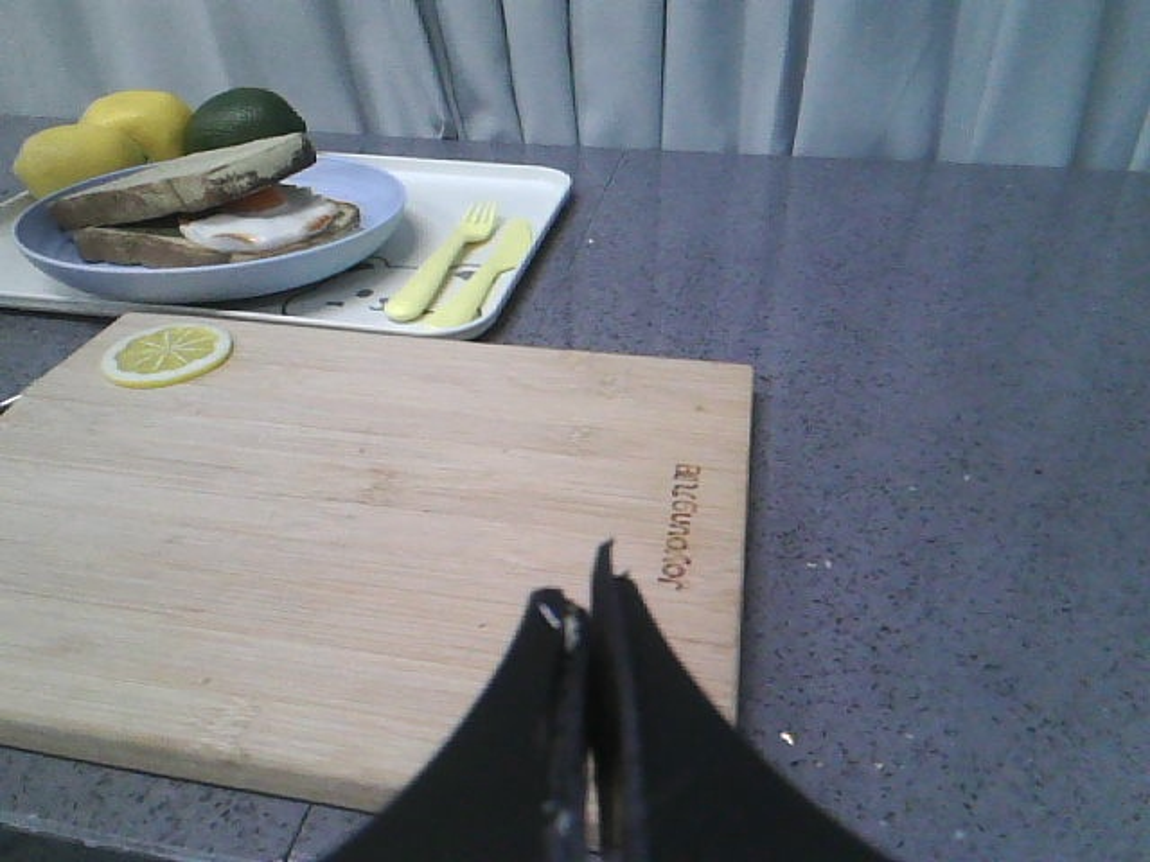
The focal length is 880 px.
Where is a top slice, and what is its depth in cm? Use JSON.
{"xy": [202, 180], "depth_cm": 49.3}
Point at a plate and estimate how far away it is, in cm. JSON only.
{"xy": [349, 180], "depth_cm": 62.6}
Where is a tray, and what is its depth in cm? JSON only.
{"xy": [345, 300], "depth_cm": 51.3}
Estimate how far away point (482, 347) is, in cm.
43.7
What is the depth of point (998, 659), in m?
0.295
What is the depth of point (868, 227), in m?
0.605
